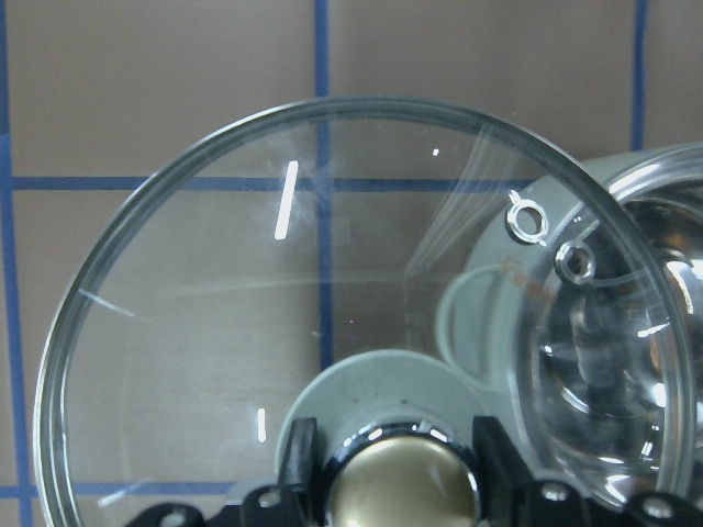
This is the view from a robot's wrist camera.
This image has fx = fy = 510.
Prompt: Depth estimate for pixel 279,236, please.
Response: 40.1 centimetres

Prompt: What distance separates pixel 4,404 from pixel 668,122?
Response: 57.0 centimetres

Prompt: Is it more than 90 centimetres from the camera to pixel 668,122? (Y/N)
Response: N

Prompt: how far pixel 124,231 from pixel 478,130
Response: 14.3 centimetres

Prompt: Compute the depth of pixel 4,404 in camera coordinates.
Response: 39.8 centimetres

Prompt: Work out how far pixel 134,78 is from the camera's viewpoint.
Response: 38.6 centimetres

